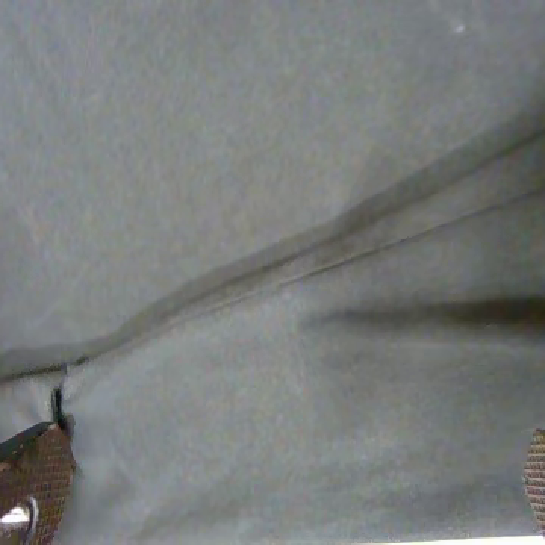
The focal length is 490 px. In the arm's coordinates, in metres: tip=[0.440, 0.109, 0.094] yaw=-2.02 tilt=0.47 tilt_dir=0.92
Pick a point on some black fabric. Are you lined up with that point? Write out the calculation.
Black fabric: at (358, 235)
Going straight down, the gripper lands at: (421, 286)
Offset right in the image ≈ -0.026 m
Offset up in the image ≈ 0.016 m
Image right, in the arm's axes = (cos(yaw), sin(yaw)) = (cos(-2.02), sin(-2.02)) = (-0.434, -0.901)
Image up, in the arm's axes = (-sin(yaw), cos(yaw)) = (0.901, -0.434)
Move = offset right × image right + offset up × image up = -0.026 × (-0.434, -0.901) + 0.016 × (0.901, -0.434) = (0.026, 0.016) m
New position = tip + move = (0.440, 0.109) + (0.026, 0.016) = (0.466, 0.125) m
Length of the move = √(0.026² + 0.016²) = 0.031 m
Lined up (within 0.02 m)? 0.031 ≥ 0.02, so no
